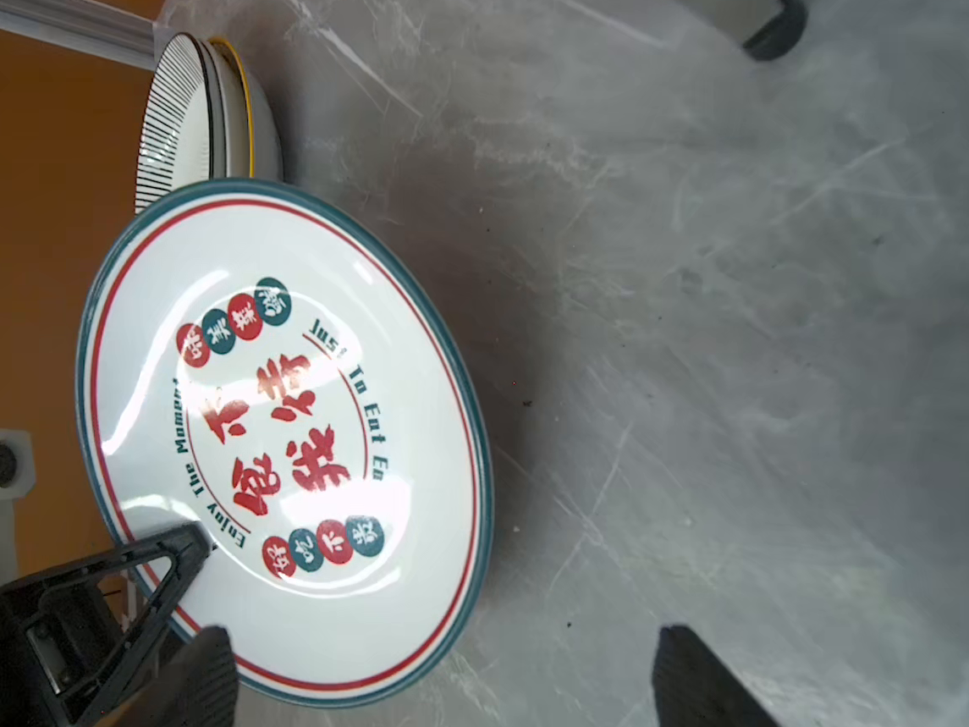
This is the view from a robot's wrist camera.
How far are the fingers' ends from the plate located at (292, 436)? Approximately 154 mm.
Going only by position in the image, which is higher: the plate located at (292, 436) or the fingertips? The plate located at (292, 436).
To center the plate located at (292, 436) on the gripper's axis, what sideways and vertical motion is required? Left 68 mm and down 51 mm.
